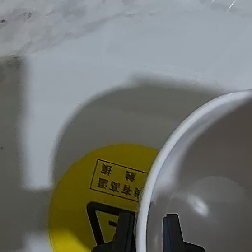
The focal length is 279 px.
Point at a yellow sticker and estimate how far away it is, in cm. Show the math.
Position in the image: (92, 200)
Edge pixels: (51, 246), (141, 145)
Span in the image = sqrt((141 - 51)^2 + (246 - 145)^2) = 135 px
Physical span ≈ 8.3 cm
Distance from the camera = focal length * physical span / span in the image = 279 * 8.3 / 135 = 17.2 cm
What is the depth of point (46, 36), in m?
0.181
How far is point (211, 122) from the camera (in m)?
0.113
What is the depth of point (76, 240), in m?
0.152
